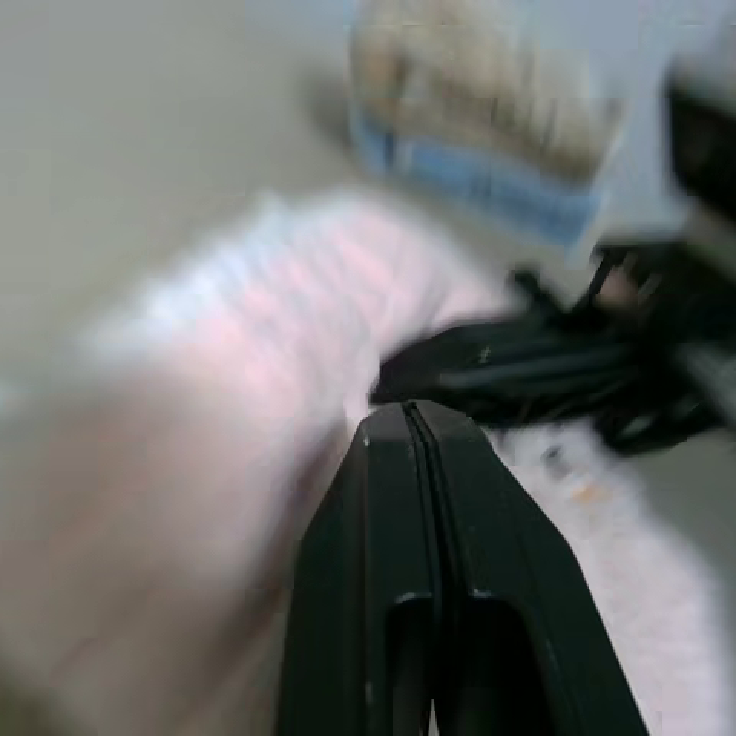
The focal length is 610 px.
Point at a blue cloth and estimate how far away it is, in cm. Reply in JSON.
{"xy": [552, 210], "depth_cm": 36.3}
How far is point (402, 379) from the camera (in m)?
0.137
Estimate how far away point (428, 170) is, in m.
0.348
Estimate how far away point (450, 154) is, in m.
0.337
